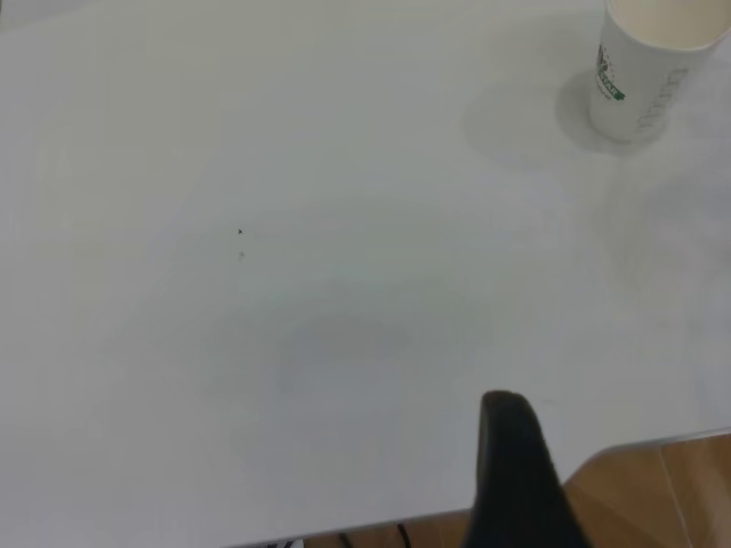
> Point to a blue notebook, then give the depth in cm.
I'd need a view that shows the blue notebook, and this one doesn't.
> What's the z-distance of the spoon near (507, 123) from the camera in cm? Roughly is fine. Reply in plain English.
I can't tell, because I don't see any spoon.
